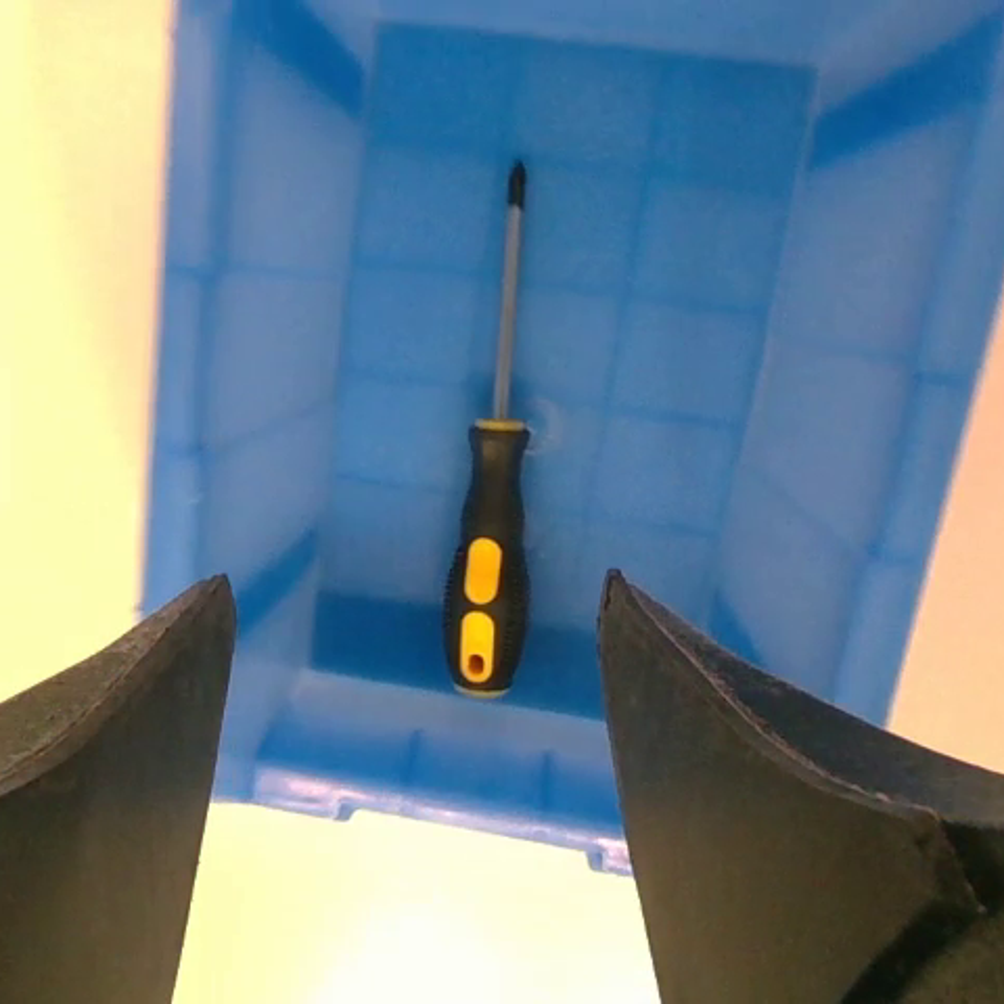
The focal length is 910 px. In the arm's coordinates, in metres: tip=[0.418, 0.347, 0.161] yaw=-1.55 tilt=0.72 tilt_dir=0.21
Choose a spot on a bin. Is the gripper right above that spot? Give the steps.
Bin: at (241, 314)
Going straight down, the gripper lands at: (483, 483)
Gap right in the picture ≈ -0.047 m
Gap up in the picture ≈ 0.048 m
Picture right, in the arm's axes = (cos(yaw), sin(yaw)) = (cos(-1.55), sin(-1.55)) = (0.021, -1.000)
Picture up, in the arm's axes = (-sin(yaw), cos(yaw)) = (1.000, 0.021)
Move = gap right * picture right + gap up * picture up = -0.047 * (0.021, -1.000) + 0.048 * (1.000, 0.021) = (0.047, 0.048) m
New position = tip + move = (0.418, 0.347) + (0.047, 0.048) = (0.465, 0.395) m
Distance to move = sqrt(0.047^2 + 0.048^2) = 0.067 m
Lined up (within 0.02 m)? 0.067 >= 0.02, so no
